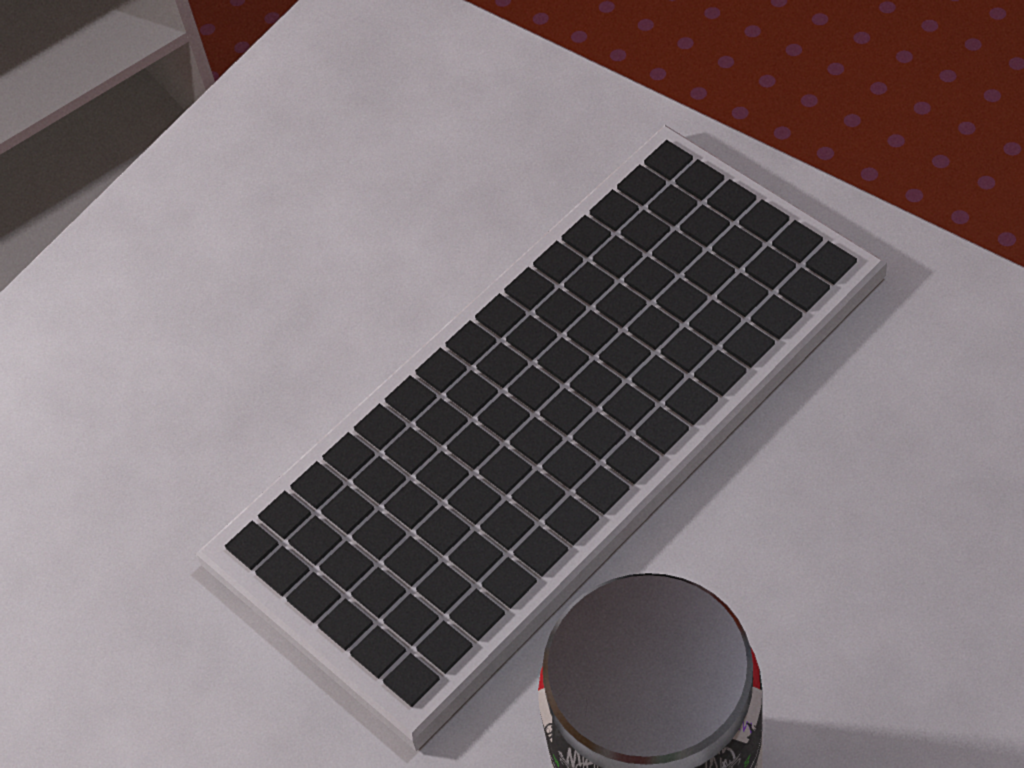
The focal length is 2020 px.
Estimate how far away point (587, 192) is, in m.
0.949
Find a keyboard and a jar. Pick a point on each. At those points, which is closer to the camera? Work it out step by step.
Keyboard: at (538, 430), depth ≈ 85.8 cm
Jar: at (650, 680), depth ≈ 67.6 cm
Depths: 67.6 < 85.8
Closer: jar
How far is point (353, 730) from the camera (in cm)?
80.8
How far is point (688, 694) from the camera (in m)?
0.672
